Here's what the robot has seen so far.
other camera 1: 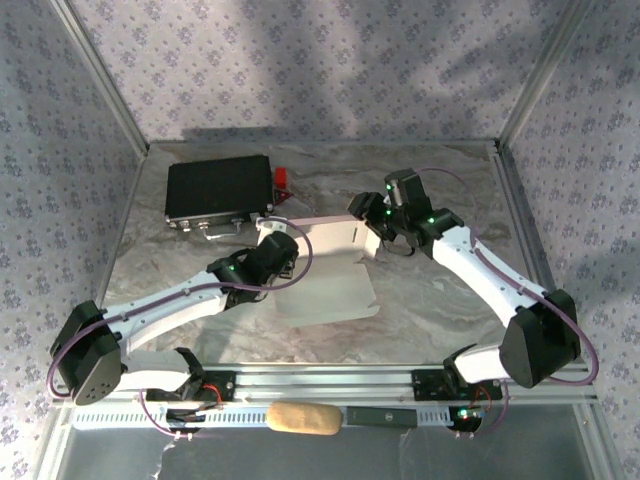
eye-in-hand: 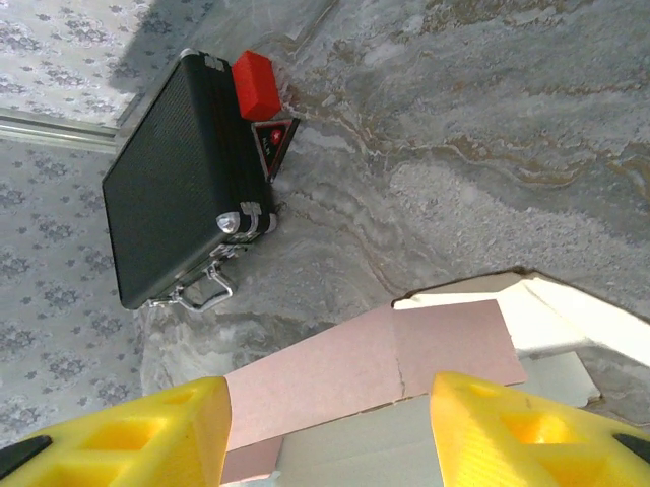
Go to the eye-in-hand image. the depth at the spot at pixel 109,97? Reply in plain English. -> Estimated at 0.668 meters.
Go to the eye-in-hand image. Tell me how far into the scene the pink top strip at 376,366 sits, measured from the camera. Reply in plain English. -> Close to 0.110 meters.
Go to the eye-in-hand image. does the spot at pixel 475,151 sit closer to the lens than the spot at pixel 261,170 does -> Yep
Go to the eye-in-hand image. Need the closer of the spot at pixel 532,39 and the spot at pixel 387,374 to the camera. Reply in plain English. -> The spot at pixel 387,374.
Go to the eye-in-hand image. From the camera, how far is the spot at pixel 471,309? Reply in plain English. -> Estimated at 0.103 meters.
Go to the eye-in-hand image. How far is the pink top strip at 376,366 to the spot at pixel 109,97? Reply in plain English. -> About 0.734 meters apart.
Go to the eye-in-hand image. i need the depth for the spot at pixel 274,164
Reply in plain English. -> About 0.396 meters from the camera.
